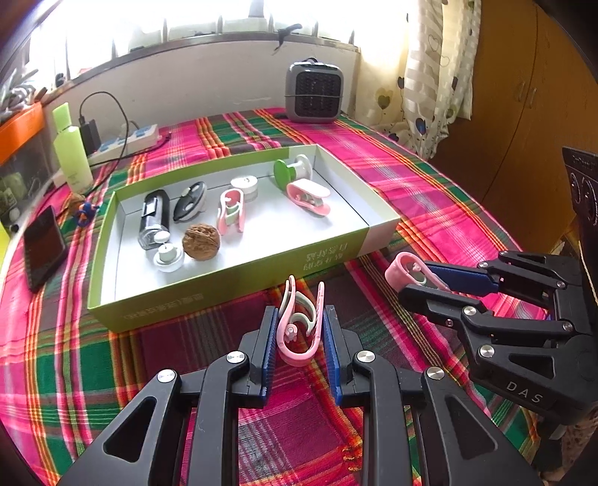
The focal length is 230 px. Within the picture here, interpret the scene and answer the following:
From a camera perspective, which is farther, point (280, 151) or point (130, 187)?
point (280, 151)

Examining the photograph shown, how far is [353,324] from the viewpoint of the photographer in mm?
150

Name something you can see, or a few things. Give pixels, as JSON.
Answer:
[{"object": "pink clip", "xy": [299, 325]}]

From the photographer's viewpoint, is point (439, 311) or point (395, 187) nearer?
point (439, 311)

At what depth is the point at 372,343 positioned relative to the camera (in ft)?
0.464

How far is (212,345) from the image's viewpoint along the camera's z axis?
0.132 meters

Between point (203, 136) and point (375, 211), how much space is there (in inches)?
13.01

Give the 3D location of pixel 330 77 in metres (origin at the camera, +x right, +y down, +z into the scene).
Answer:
(0.060, -0.342, 0.347)

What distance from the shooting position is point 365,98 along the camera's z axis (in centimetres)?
59.5

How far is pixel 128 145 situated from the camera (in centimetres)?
29.7

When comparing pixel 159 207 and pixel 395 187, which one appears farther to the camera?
pixel 395 187

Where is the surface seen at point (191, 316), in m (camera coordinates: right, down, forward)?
(-0.073, 0.043, 0.142)

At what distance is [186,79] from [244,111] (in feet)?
0.619

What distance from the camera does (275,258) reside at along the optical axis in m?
0.138

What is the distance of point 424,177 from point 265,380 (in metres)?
0.354

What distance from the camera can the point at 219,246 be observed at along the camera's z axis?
170mm

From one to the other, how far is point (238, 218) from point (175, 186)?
89 millimetres

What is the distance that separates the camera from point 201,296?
13.3cm
